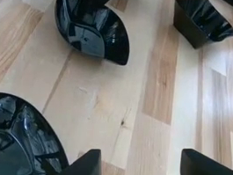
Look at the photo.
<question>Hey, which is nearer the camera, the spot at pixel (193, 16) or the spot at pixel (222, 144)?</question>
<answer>The spot at pixel (222, 144)</answer>
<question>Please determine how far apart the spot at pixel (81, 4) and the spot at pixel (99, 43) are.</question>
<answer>Around 5.3 centimetres</answer>
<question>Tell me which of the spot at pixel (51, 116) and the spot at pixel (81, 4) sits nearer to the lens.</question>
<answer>The spot at pixel (51, 116)</answer>
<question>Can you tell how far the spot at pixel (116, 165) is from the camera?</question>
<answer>Around 25.7 centimetres</answer>
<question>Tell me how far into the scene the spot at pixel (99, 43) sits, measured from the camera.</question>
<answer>Around 31.0 centimetres</answer>
